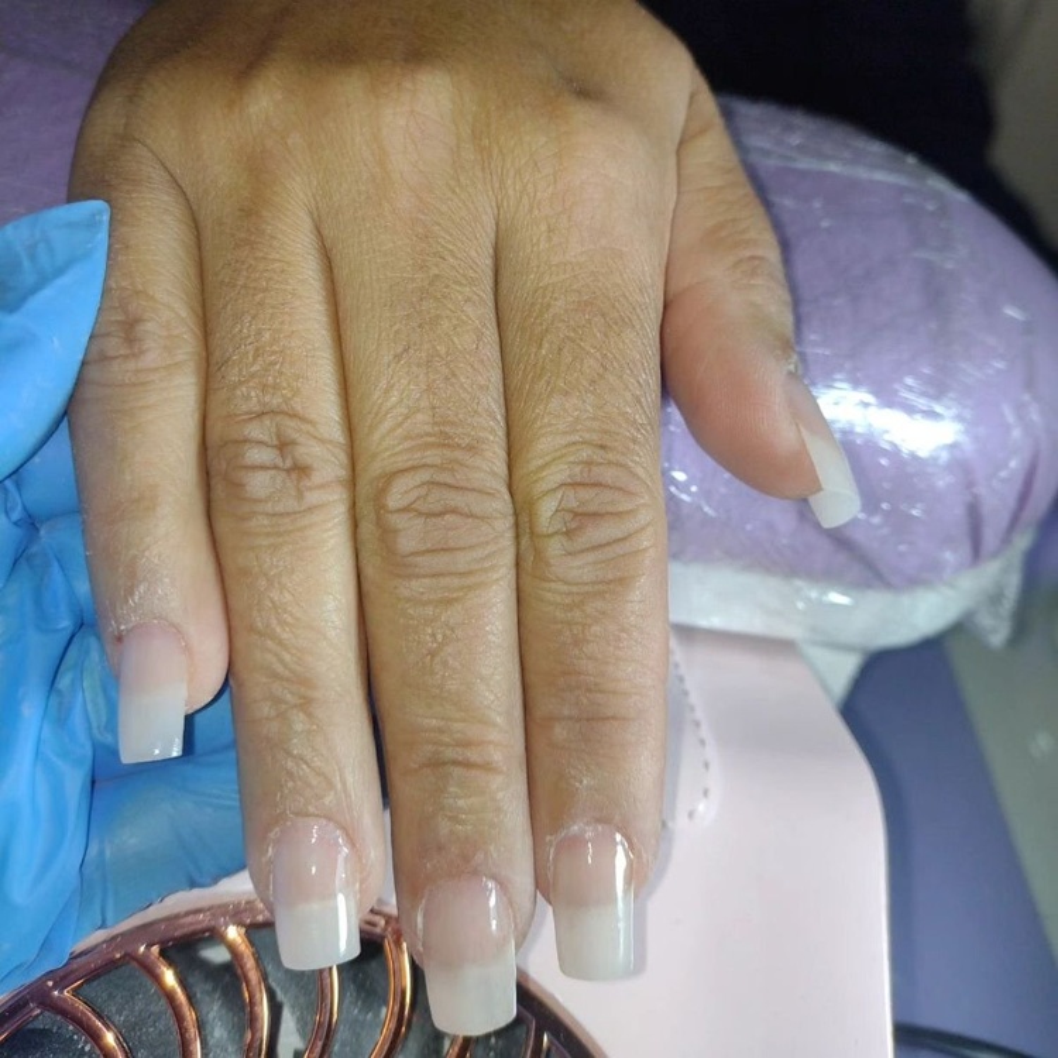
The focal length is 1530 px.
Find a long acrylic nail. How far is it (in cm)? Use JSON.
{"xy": [315, 895], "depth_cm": 19.3}
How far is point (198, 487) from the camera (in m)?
0.209
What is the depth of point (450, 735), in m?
0.197
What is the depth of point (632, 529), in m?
0.205
